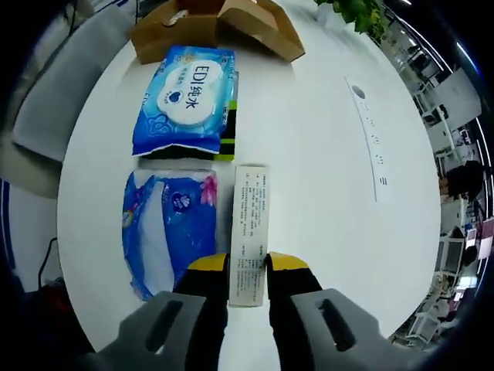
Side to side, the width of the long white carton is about 2.6 centimeters.
